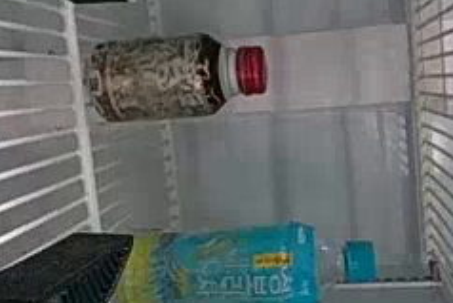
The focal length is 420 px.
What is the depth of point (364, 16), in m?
0.452
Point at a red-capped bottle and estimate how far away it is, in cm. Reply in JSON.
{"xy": [155, 79], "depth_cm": 29.8}
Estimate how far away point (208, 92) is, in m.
0.301
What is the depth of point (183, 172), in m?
0.492
